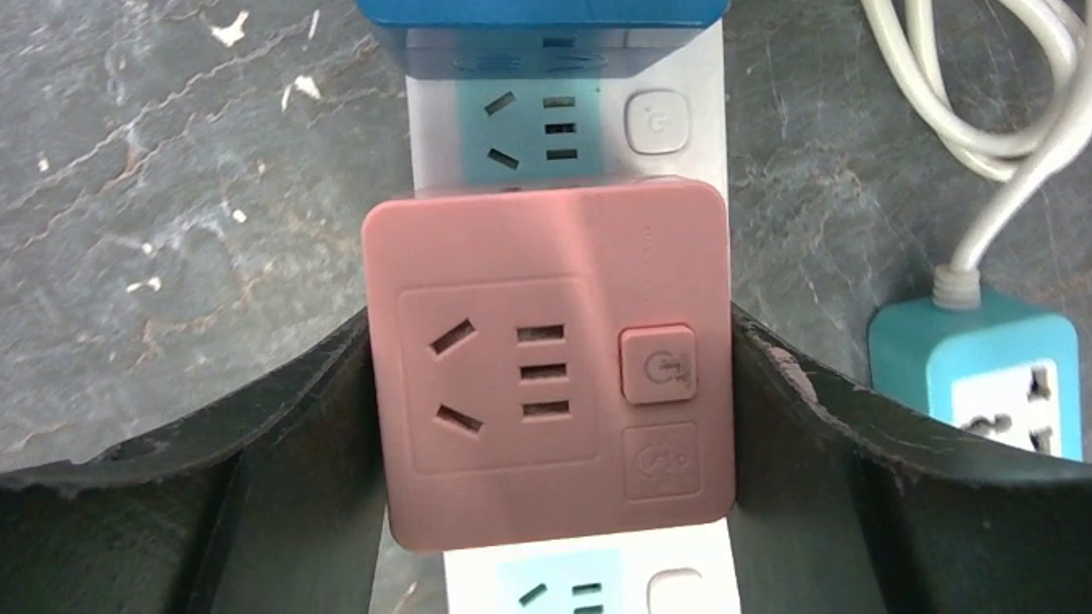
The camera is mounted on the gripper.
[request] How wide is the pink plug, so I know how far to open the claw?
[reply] Maybe 2.3 inches.
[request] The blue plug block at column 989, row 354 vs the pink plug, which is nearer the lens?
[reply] Looks like the pink plug.
